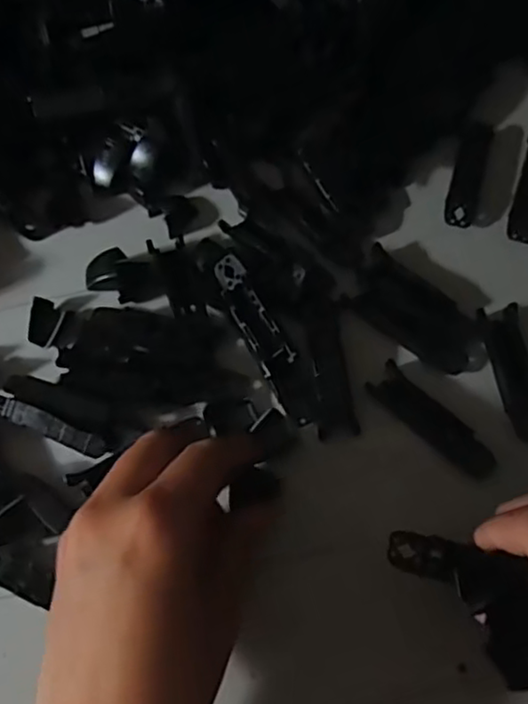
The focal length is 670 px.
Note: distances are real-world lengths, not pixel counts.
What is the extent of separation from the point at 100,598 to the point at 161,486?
3.9 cm

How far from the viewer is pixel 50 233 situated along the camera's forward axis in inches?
13.84

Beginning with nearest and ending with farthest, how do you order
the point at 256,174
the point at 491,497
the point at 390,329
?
the point at 491,497 < the point at 390,329 < the point at 256,174

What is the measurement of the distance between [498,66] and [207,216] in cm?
18.2

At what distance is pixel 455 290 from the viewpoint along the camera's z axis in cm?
33.0

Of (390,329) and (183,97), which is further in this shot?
(183,97)

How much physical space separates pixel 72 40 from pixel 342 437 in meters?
0.25

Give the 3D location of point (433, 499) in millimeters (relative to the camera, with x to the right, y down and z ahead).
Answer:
(75, 65, 290)

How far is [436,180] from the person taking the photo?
1.171ft

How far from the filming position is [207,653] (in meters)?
0.21

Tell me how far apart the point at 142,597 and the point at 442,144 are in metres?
0.28

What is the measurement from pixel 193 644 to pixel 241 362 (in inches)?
5.52

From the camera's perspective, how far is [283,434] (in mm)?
301

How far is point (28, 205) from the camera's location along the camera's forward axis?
0.35 m

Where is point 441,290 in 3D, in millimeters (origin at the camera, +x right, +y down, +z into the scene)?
(87, -30, 331)

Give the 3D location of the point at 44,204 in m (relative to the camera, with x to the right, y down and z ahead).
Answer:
(-0.114, -0.076, 0.352)

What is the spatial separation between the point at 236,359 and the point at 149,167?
113 mm

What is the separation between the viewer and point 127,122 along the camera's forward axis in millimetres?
356

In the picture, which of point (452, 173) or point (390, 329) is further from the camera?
point (452, 173)

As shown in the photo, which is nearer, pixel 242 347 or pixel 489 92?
pixel 242 347

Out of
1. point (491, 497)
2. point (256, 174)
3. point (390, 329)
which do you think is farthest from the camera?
point (256, 174)

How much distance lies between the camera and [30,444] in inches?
11.60

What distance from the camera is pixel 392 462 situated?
0.30 meters
